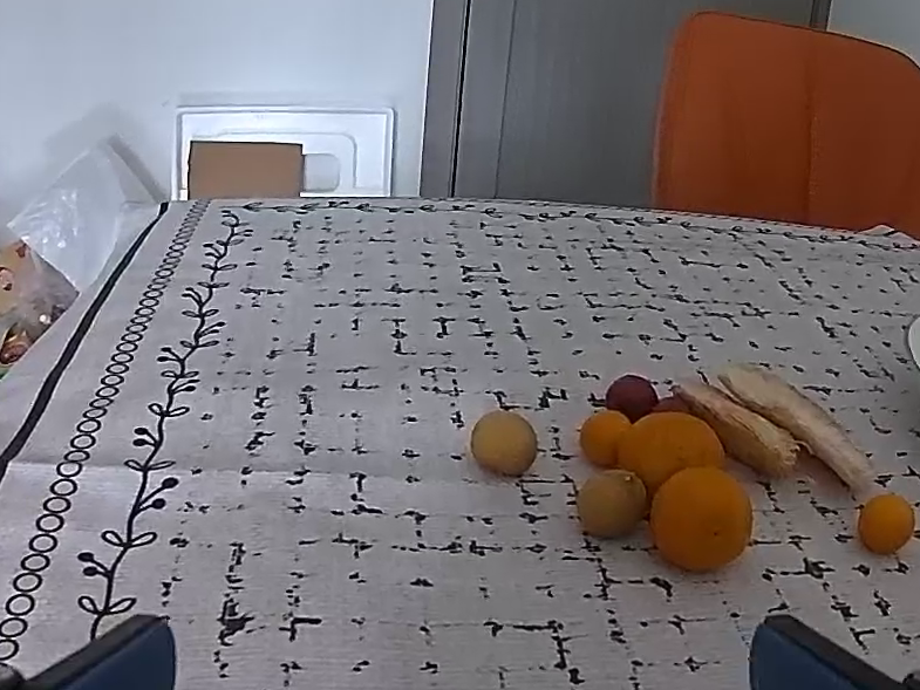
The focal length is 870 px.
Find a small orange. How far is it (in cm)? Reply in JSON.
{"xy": [700, 513], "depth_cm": 31.0}
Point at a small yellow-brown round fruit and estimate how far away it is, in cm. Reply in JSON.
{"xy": [505, 444], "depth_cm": 35.7}
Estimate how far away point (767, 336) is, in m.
0.493
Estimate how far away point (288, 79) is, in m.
1.728
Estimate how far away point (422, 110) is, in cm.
179.5
